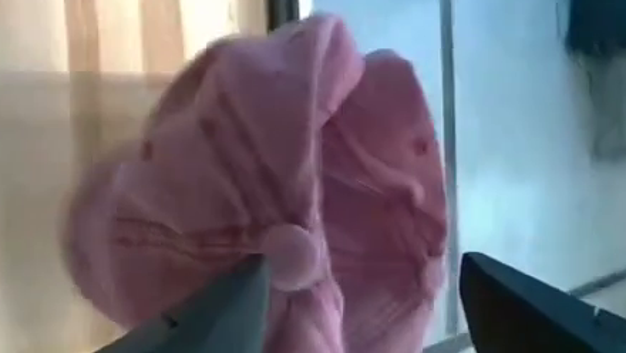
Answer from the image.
By what amount is point (571, 238) deeper than point (434, 40)?
Answer: 0.668m
By what amount is point (615, 133) deeper than point (316, 255)?
Answer: 2.631m
By what amount is point (13, 255) deeper than point (175, 222)?
Answer: 0.128m
please estimate depth for point (309, 235)
Answer: 0.119m
How far do you reckon point (434, 40) is from point (175, 222)?
Answer: 1.850m
